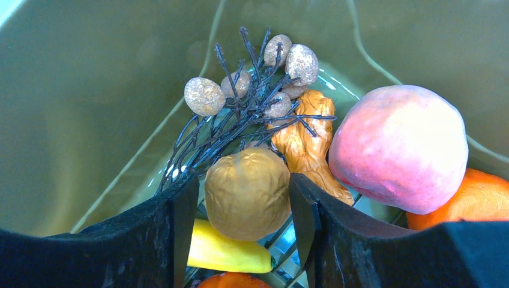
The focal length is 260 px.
What's the straight-line gap from fingertip to the banana? Report lengths in centimetres. Digits only. Answer: 5.4
